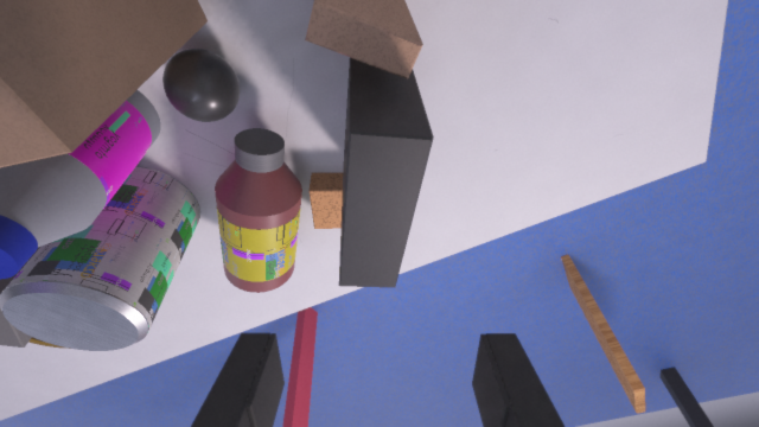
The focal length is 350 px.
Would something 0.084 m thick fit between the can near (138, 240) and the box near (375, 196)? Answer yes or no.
Yes.
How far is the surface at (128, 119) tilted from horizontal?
90 degrees.
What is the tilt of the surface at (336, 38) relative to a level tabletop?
0 degrees.
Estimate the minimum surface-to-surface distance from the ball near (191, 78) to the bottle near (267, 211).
0.012 m.
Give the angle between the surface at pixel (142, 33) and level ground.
90 degrees.
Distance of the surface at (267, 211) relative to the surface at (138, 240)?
0.082 m.
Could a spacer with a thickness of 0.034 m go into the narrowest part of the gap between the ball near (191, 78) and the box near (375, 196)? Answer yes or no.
Yes.
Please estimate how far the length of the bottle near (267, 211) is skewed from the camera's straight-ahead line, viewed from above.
16 degrees.
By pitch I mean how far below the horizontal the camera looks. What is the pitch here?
46 degrees.
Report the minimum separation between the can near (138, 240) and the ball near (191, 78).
0.072 m.
